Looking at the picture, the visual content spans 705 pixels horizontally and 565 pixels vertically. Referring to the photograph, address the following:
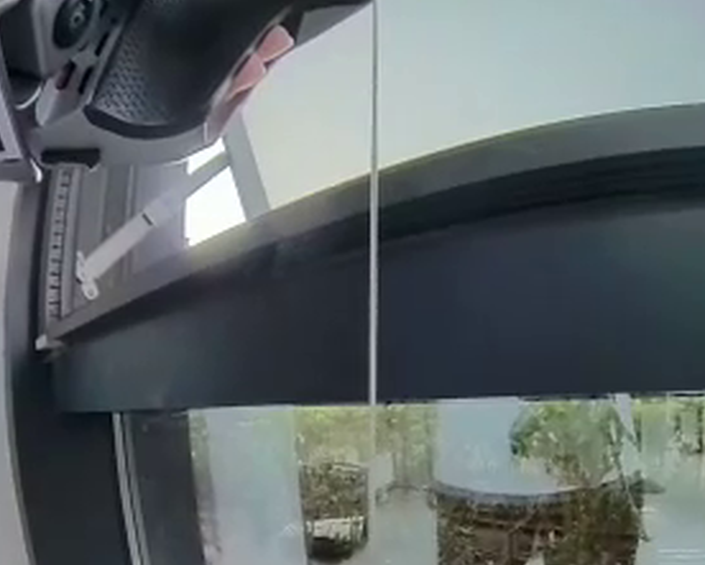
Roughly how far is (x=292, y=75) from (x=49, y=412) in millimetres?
555

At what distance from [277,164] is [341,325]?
1.677 ft

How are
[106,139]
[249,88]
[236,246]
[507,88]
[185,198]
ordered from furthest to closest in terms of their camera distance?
[185,198], [507,88], [236,246], [249,88], [106,139]

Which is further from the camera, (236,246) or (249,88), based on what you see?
(236,246)

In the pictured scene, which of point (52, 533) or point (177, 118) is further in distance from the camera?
point (52, 533)

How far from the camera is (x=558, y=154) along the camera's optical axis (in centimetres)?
11.6

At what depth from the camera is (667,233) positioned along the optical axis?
108mm

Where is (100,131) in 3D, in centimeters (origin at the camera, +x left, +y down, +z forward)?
(8.1, -5.3, 11.8)

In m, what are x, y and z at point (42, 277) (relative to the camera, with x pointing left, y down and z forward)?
(0.330, -0.024, 0.365)

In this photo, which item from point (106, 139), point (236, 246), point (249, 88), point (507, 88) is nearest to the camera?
point (106, 139)

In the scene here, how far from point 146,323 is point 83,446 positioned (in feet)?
0.830

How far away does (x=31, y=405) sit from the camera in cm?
33.5

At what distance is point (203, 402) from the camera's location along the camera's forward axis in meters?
0.213

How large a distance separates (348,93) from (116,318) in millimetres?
436

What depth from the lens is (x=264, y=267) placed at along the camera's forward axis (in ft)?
0.633

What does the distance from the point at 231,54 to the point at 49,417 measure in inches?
16.48

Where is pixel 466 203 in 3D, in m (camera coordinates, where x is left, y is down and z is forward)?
(-0.040, -0.029, 0.138)

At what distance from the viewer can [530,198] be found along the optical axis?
0.130 metres

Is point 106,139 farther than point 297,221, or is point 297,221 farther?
point 297,221

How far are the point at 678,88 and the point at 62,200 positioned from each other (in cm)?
68.6

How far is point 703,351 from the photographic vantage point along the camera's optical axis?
9.5cm

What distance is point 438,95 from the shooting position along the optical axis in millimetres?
495

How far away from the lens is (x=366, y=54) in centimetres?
52.9
